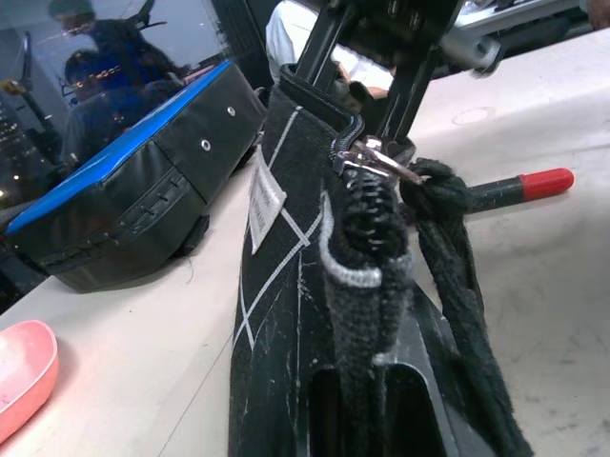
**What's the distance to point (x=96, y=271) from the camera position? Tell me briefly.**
The depth is 42.5 centimetres.

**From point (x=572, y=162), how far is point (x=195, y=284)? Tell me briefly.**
Just about 34.3 centimetres.

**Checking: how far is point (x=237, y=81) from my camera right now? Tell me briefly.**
The depth is 56.5 centimetres.

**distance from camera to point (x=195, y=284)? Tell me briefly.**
Point (x=195, y=284) sits about 37.6 centimetres away.

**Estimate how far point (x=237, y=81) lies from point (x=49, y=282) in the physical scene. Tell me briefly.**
Looks like 40.6 centimetres.

